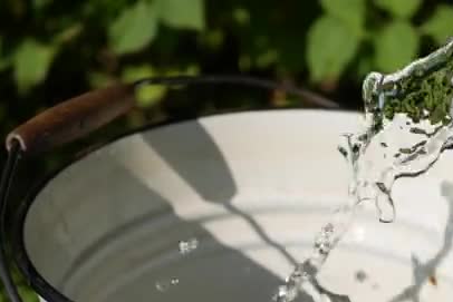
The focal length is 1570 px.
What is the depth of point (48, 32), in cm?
152.1
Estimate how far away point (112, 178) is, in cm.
95.1
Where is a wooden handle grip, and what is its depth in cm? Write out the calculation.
Location: (73, 119)
Opposite edges: (7, 147), (134, 91)
Size in the image = √((134 - 7)² + (147 - 91)²) = 139 px
Actual size ≈ 7.9 cm
Depth = focal length · actual size / size in the image = 1570 · 7.9 / 139 = 89.2 cm
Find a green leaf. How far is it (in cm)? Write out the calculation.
Location: (329, 48)
Opposite edges: (320, 80), (336, 18)
Size in the image = √((336 - 320)² + (80 - 18)²) = 64 px
Actual size ≈ 5.5 cm
Depth = focal length · actual size / size in the image = 1570 · 5.5 / 64 = 134.9 cm
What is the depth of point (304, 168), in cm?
99.7
